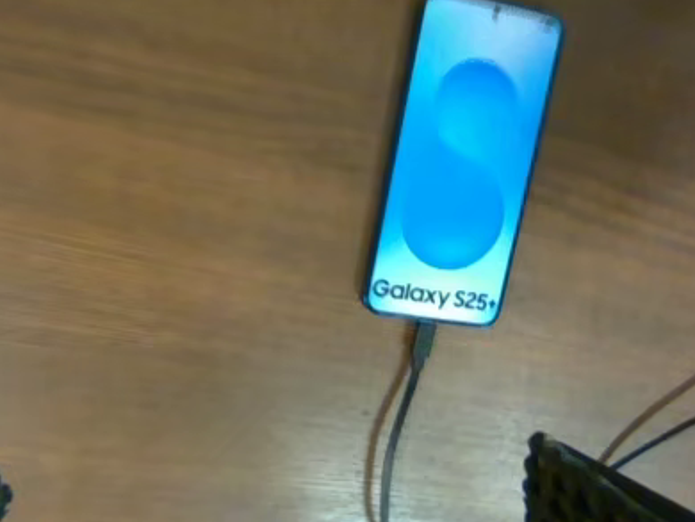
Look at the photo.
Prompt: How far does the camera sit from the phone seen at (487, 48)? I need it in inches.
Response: About 10.9 in

